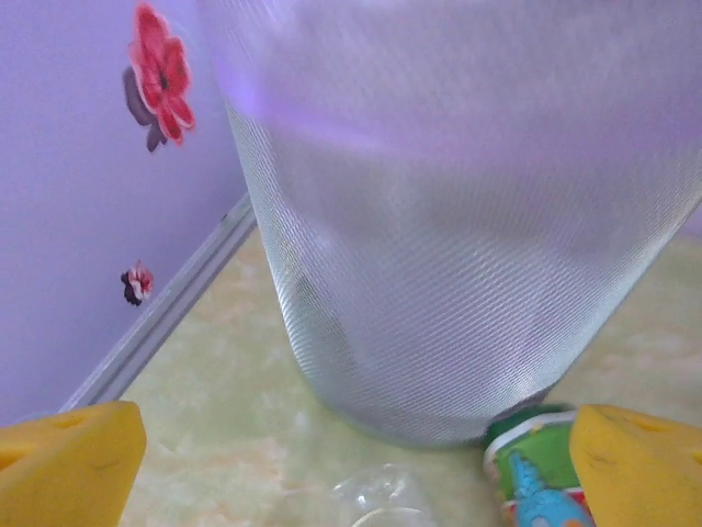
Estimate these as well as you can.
Does the green-capped bottle @ (532, 471) need to move down or up in the image so that it reaches the bin @ (461, 240)?
A) down
B) up
B
In the picture, does the green-capped bottle @ (532, 471) sit to the left or to the right of the jaws of the gripper?
A) right
B) left
A
The bin @ (461, 240) is fixed. To meet it, should the green-capped bottle @ (532, 471) go farther from the camera or closer to the camera? Select one of those two.
A) farther
B) closer
B
Quick check: is the bin @ (461, 240) on the right side of the gripper?
A) Yes
B) No
A
